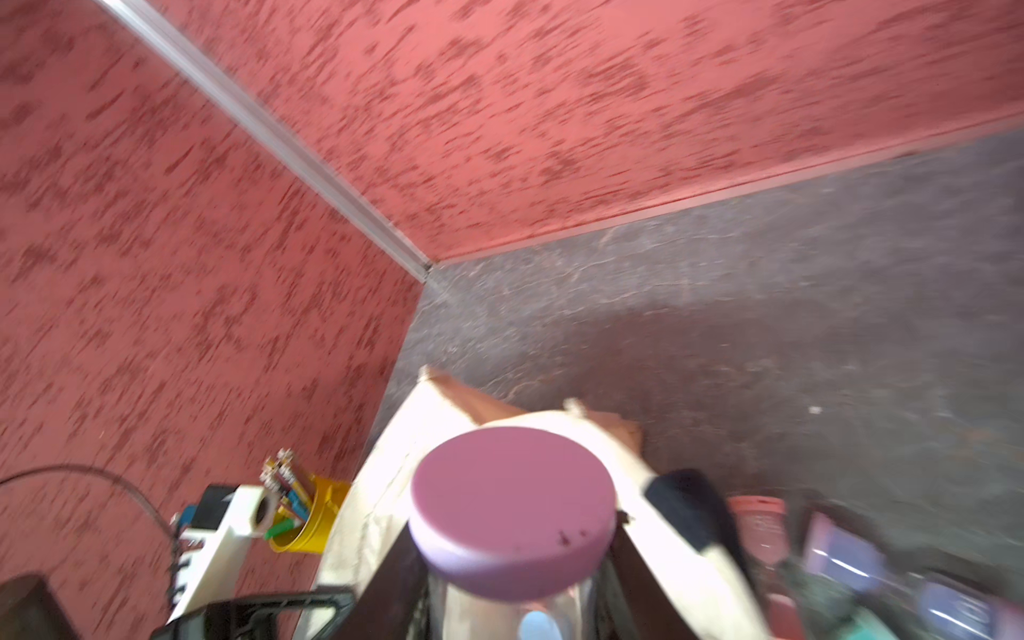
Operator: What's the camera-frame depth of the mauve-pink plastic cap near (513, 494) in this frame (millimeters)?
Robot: 73 millimeters
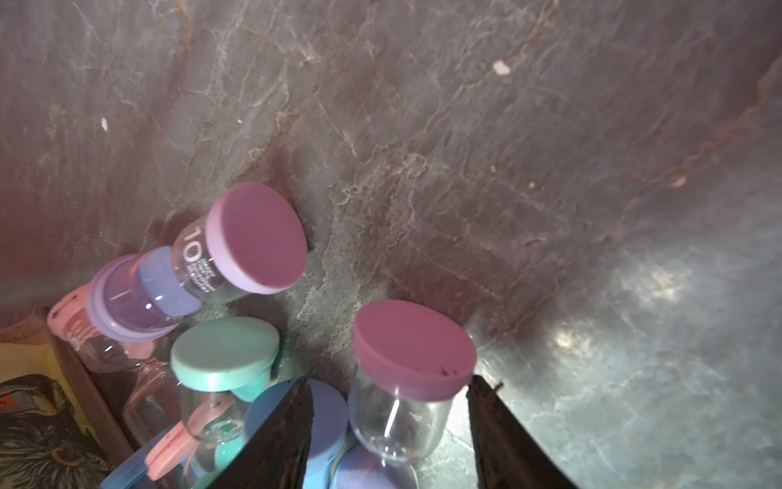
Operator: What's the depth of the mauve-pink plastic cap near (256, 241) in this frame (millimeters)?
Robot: 106 millimeters
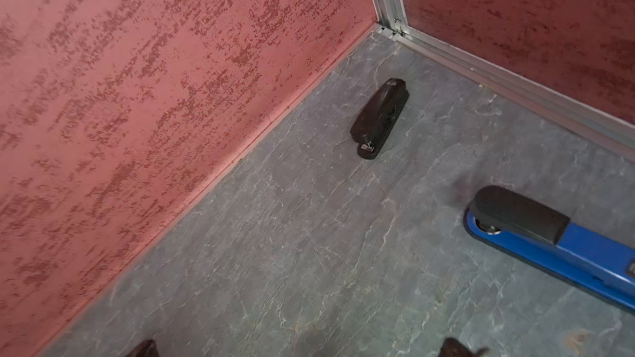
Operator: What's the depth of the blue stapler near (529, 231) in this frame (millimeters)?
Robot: 228 millimeters
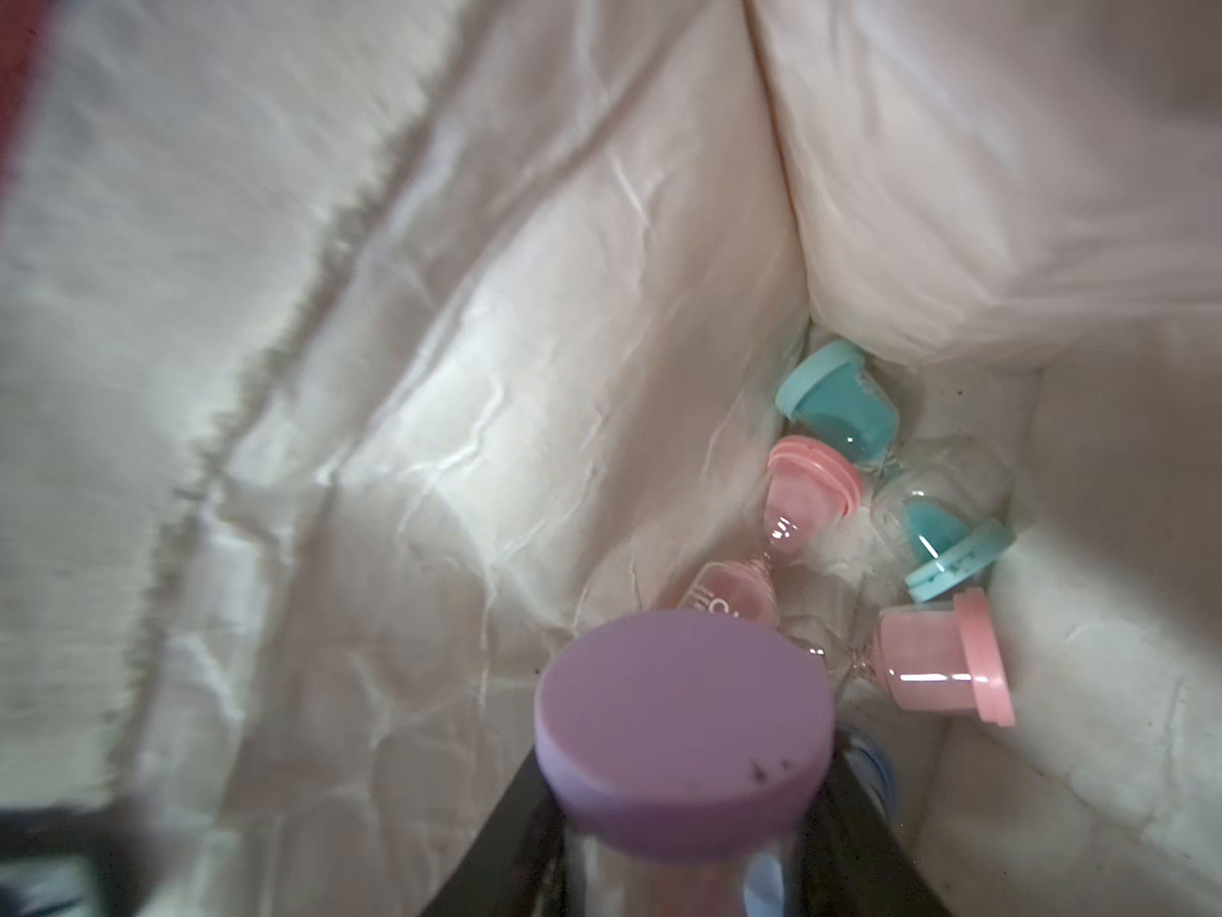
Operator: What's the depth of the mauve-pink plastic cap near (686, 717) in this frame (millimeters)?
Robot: 71 millimeters
